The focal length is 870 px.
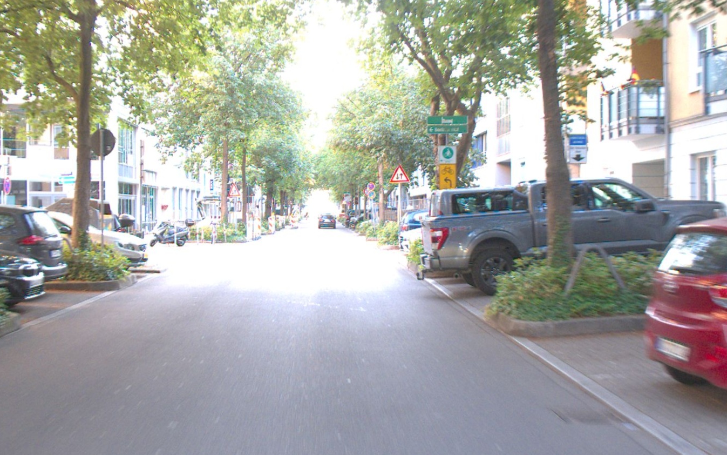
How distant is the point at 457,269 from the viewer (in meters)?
16.6

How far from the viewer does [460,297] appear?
16061 mm

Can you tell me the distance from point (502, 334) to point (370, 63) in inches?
659

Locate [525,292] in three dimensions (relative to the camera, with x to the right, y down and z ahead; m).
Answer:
(2.13, 0.81, 11.53)

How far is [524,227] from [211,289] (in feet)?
20.7

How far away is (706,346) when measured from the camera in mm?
6782

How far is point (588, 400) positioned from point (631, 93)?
17196 mm

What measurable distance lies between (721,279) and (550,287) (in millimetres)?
4799

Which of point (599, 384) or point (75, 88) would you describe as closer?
point (599, 384)

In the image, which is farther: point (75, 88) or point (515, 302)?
point (75, 88)

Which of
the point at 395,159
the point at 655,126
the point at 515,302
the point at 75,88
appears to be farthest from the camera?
the point at 395,159

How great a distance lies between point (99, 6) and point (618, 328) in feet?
50.8

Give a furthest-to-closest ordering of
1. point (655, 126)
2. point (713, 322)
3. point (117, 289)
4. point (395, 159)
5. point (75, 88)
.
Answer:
point (395, 159), point (655, 126), point (75, 88), point (117, 289), point (713, 322)

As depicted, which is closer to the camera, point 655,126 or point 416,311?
point 416,311

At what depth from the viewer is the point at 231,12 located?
70.1ft

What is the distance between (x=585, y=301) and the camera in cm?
1133

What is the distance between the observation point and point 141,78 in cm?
2351

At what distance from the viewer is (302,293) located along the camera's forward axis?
1618 cm

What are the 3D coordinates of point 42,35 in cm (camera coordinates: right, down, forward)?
(-718, -408, 1928)

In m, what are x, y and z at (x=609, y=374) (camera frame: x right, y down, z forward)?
(2.32, 1.32, 8.34)

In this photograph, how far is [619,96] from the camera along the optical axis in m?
23.9

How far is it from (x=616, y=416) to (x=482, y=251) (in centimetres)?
975

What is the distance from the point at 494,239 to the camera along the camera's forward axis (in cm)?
1643
